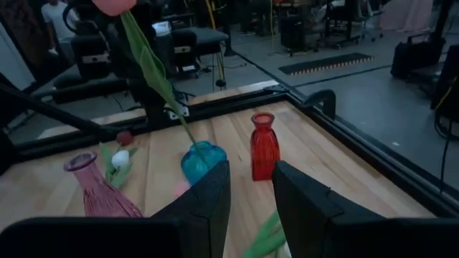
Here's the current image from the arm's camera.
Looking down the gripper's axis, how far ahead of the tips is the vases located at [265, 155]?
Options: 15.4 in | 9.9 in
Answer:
9.9 in
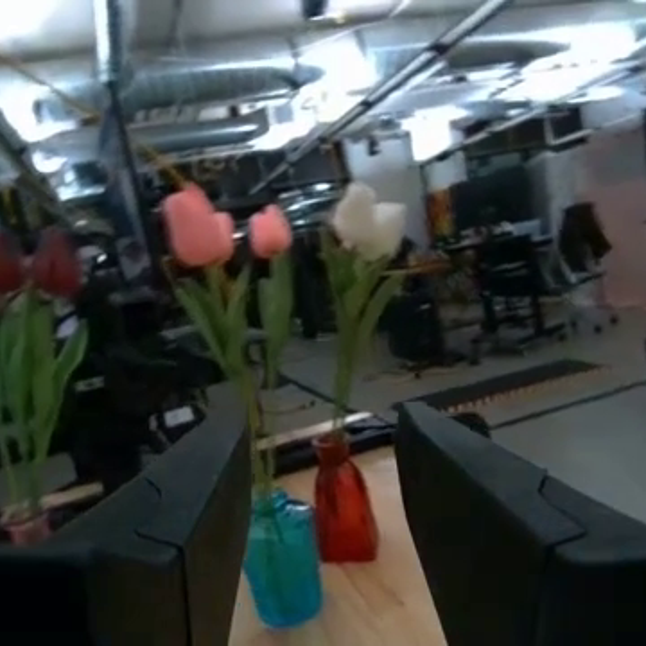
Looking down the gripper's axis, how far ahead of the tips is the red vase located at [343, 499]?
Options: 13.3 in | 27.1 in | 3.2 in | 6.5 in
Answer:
13.3 in
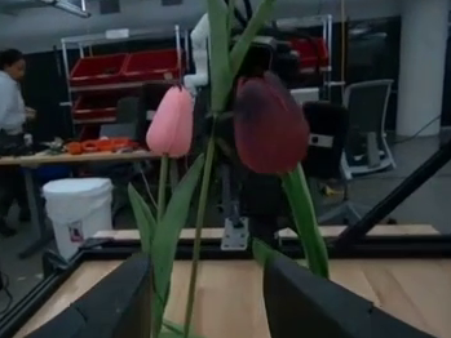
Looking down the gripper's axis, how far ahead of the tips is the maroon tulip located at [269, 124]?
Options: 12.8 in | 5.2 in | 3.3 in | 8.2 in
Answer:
3.3 in
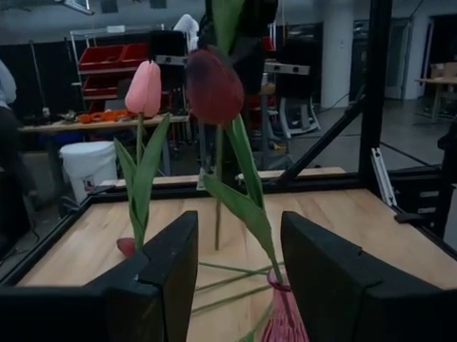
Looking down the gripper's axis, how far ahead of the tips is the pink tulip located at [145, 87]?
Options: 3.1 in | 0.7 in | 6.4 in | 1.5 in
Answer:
6.4 in
